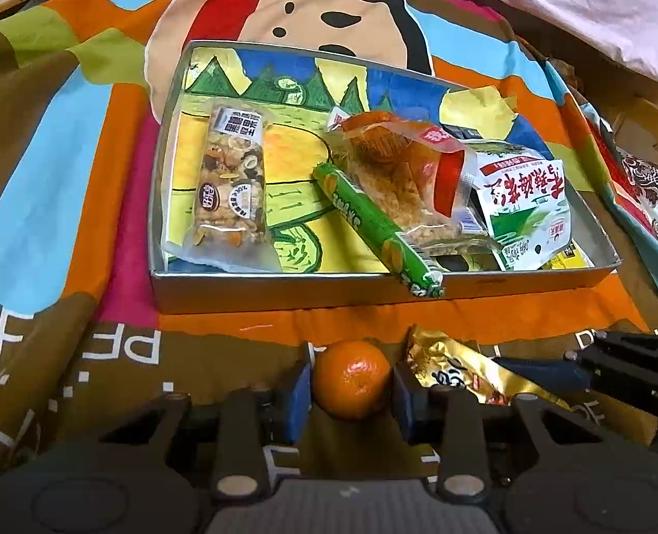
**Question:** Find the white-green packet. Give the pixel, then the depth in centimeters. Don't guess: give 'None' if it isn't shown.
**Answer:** <526, 206>, 24 cm

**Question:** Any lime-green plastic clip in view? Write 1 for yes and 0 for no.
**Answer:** 0

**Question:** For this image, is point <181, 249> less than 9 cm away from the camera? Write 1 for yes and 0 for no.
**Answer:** 0

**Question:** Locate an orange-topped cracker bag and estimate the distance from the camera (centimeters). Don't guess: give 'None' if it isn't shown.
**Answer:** <400, 169>, 24 cm

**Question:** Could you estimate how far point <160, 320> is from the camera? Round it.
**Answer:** Depth: 16 cm.

